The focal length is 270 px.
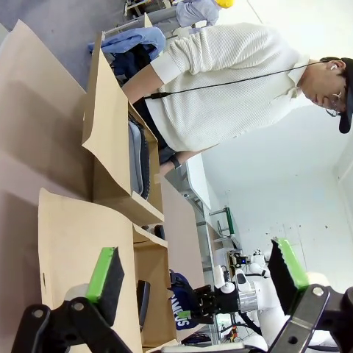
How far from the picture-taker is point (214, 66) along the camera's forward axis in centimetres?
76.5

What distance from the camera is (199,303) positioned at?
0.70m

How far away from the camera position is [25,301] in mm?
284

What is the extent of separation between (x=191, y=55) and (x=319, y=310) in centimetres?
77.9

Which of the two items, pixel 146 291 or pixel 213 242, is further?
pixel 213 242

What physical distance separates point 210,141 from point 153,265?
0.52 metres

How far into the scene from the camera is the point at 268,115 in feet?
2.88

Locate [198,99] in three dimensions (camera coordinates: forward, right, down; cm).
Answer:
(84.6, 7.0, -25.4)

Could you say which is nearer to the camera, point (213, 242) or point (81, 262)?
point (81, 262)

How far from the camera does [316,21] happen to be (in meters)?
2.35

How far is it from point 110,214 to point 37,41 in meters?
0.36

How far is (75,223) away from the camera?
32.9 centimetres

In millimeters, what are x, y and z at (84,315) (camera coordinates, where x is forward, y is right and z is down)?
(85, -34, 50)

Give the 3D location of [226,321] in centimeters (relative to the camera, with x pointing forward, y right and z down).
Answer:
(194.7, 40.9, 118.8)

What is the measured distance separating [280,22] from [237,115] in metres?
2.37

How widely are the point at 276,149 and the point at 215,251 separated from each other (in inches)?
77.75

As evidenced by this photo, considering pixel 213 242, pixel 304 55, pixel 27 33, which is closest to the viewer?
pixel 27 33

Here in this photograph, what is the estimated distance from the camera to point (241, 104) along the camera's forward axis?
33.25 inches

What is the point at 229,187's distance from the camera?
440.4 centimetres

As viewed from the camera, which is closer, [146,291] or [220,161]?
[146,291]

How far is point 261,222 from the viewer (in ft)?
13.03

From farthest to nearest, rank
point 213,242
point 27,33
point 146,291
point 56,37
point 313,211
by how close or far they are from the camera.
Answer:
point 313,211 > point 213,242 > point 56,37 > point 146,291 > point 27,33

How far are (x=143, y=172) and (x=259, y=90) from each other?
0.49m
